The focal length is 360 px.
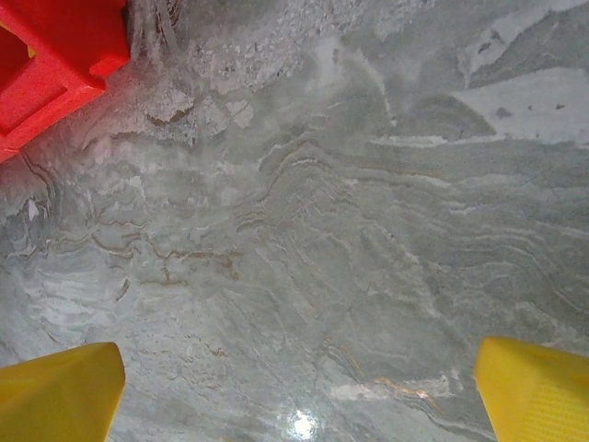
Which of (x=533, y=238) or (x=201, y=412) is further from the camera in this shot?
(x=201, y=412)

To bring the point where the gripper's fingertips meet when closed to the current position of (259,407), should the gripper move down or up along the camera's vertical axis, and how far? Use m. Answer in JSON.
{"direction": "down", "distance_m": 0.053}

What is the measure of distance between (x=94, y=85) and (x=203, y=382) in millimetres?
164

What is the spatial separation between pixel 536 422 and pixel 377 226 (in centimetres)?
7.1

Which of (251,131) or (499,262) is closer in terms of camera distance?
(499,262)

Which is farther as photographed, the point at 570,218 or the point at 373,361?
the point at 373,361

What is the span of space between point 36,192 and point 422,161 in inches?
12.57

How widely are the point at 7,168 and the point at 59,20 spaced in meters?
0.237

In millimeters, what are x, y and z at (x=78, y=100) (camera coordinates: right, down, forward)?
(-113, -63, 186)

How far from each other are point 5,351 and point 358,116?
0.463 metres

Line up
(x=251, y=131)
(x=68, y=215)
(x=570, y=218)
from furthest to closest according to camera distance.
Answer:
(x=68, y=215) → (x=251, y=131) → (x=570, y=218)

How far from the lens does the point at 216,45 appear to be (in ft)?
0.542

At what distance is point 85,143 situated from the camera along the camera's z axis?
24.5cm

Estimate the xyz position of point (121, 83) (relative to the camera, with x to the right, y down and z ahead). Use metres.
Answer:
(-0.104, -0.082, 0.213)

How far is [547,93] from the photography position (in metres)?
0.096

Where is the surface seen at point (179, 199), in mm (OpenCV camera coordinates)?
(-62, -12, 191)

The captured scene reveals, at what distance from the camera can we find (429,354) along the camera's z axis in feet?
0.398

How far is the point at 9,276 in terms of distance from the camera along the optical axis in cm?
36.0

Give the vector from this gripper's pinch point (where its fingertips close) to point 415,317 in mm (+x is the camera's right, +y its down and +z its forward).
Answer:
(40, -3, 30)

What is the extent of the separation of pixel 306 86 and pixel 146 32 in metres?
0.114

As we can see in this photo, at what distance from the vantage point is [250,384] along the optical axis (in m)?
0.173

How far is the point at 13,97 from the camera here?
195 mm

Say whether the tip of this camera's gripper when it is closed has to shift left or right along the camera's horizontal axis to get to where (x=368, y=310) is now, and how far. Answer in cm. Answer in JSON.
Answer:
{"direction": "right", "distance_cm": 2.6}

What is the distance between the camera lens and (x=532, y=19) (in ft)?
0.316

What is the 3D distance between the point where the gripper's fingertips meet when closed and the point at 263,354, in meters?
0.079

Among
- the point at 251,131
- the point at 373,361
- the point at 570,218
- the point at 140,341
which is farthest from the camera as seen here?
the point at 140,341

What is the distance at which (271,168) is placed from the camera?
15.3cm
